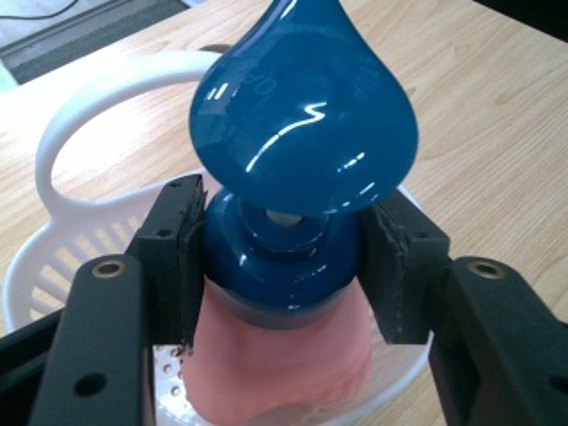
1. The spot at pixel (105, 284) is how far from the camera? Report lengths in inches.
2.6
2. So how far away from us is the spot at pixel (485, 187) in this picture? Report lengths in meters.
0.268
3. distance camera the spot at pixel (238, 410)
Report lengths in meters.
0.099
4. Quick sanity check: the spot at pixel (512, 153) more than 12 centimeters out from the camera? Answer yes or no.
yes
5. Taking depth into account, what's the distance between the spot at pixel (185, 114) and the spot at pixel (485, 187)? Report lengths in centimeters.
21.9
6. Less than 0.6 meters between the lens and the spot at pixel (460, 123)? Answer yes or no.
yes
